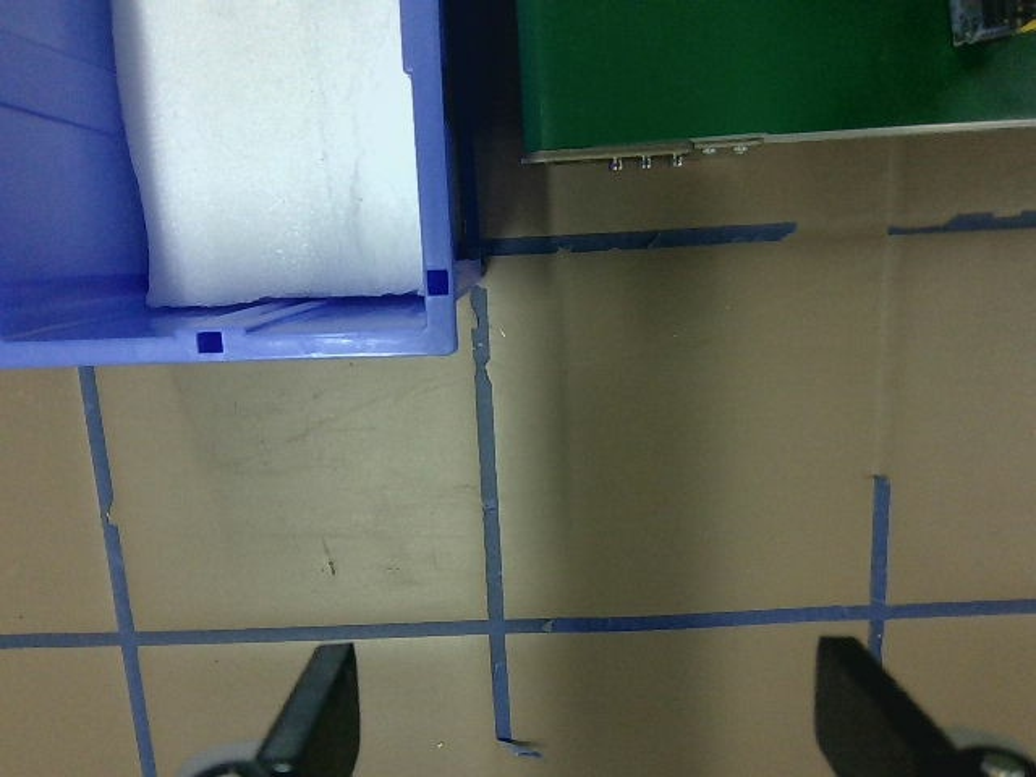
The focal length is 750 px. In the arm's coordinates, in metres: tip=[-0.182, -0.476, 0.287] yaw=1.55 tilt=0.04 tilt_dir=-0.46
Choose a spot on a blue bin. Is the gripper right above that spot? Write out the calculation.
Blue bin: at (73, 238)
Spot straight below the gripper: (553, 415)
Error right in the image ~ -0.230 m
Error up in the image ~ 0.106 m
Image right, in the arm's axes = (cos(yaw), sin(yaw)) = (cos(1.55), sin(1.55)) = (0.021, 1.000)
Image up, in the arm's axes = (-sin(yaw), cos(yaw)) = (-1.000, 0.021)
Move = error right * image right + error up * image up = -0.230 * (0.021, 1.000) + 0.106 * (-1.000, 0.021) = (-0.111, -0.228) m
New position = tip + move = (-0.182, -0.476) + (-0.111, -0.228) = (-0.293, -0.704) m
Distance to move = sqrt((-0.111)**2 + (-0.228)**2) = 0.254 m
Lined up (within 0.02 m)? 0.254 >= 0.02, so no
